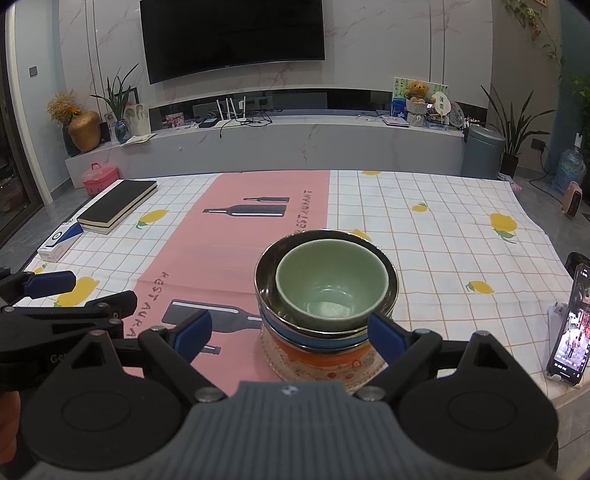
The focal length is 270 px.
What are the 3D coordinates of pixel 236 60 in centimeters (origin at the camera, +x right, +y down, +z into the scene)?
(-33.2, -114.2, 137.3)

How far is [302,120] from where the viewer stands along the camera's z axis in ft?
5.005

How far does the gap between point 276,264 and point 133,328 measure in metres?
0.237

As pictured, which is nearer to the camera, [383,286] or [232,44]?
[383,286]

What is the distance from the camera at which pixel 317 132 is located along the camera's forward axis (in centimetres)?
148.6

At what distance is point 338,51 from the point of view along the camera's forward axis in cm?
135.0

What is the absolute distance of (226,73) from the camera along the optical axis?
1.507m

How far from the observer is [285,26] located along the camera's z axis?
121.2 cm

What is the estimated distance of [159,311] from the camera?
350mm

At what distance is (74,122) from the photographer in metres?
1.533

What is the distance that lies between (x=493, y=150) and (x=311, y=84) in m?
1.160

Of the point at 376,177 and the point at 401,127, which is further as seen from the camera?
the point at 401,127

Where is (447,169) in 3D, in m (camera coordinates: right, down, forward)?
(0.977, -0.495, 1.477)

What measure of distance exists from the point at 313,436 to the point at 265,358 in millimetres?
266

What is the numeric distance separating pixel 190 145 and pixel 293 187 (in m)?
1.301

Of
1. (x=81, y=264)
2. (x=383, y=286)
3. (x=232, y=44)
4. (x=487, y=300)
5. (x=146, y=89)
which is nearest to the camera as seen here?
(x=383, y=286)

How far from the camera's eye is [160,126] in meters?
1.785

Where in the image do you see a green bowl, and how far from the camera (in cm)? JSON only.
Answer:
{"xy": [332, 284], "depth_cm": 26.4}
